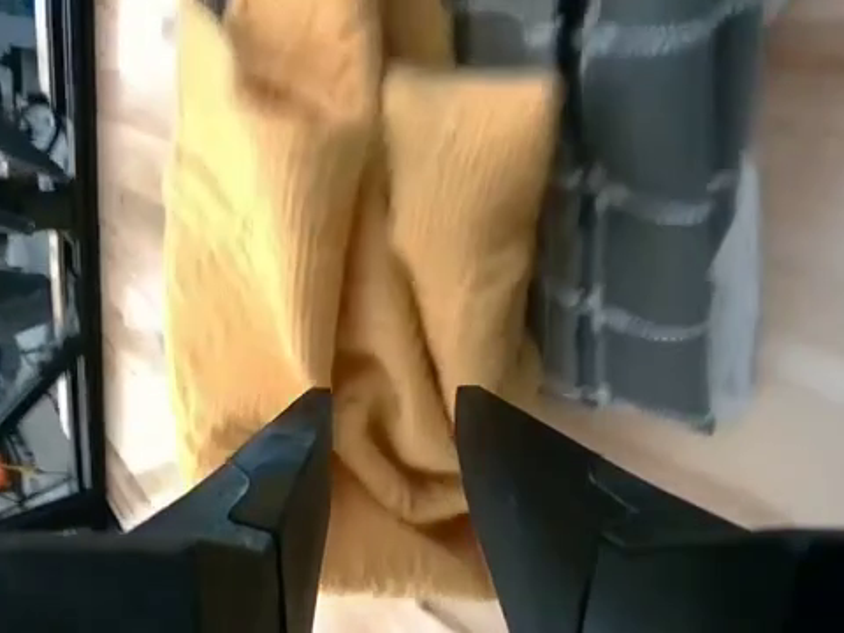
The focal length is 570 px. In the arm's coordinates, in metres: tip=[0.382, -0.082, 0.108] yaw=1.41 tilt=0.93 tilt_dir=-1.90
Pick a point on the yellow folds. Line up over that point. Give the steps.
Yellow folds: pixel (308, 229)
Going straight down, the gripper lands at: (579, 359)
Error right in the image: about -0.043 m
Error up in the image: about 0.033 m
Image right, in the arm's axes = (cos(yaw), sin(yaw)) = (cos(1.41), sin(1.41)) = (0.160, 0.987)
Image up, in the arm's axes = (-sin(yaw), cos(yaw)) = (-0.987, 0.160)
Move = error right * image right + error up * image up = -0.043 * (0.160, 0.987) + 0.033 * (-0.987, 0.160) = (-0.039, -0.037) m
New position = tip + move = (0.382, -0.082) + (-0.039, -0.037) = (0.343, -0.119) m
Distance to move = sqrt((-0.039)^2 + (-0.037)^2) = 0.054 m
Already lined up (within 0.02 m)? 0.054 >= 0.02, so no
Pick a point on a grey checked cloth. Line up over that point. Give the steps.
Grey checked cloth: pixel (646, 210)
Going straight down, the gripper lands at: (579, 359)
Error right in the image: about 0.016 m
Error up in the image: about 0.038 m
Image right, in the arm's axes = (cos(yaw), sin(yaw)) = (cos(1.41), sin(1.41)) = (0.160, 0.987)
Image up, in the arm's axes = (-sin(yaw), cos(yaw)) = (-0.987, 0.160)
Move = error right * image right + error up * image up = 0.016 * (0.160, 0.987) + 0.038 * (-0.987, 0.160) = (-0.035, 0.022) m
New position = tip + move = (0.382, -0.082) + (-0.035, 0.022) = (0.347, -0.060) m
Distance to move = sqrt((-0.035)^2 + 0.022^2) = 0.041 m
Already lined up (within 0.02 m)? 0.041 >= 0.02, so no
